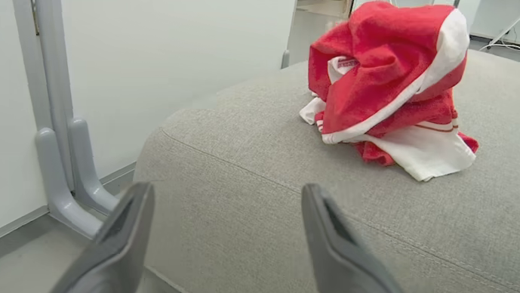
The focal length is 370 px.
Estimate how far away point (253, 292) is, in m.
0.412
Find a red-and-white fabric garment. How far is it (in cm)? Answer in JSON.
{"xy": [386, 67], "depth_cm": 33.6}
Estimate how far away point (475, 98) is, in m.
0.589
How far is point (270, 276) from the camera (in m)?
0.391
